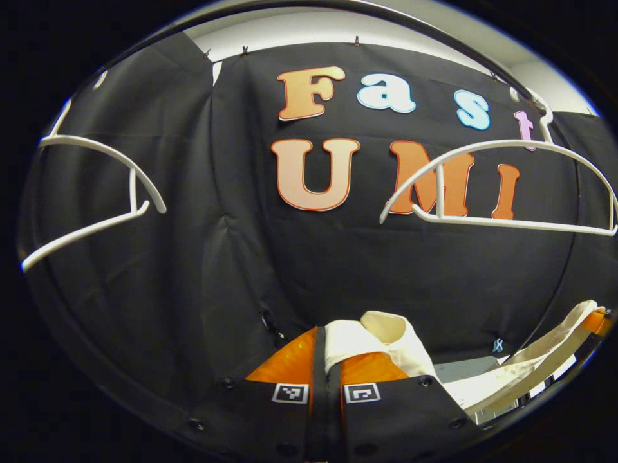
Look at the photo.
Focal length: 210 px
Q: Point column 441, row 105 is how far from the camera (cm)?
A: 55.6
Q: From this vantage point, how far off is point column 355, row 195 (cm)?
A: 74.0
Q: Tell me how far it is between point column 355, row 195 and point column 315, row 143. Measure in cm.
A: 27.3
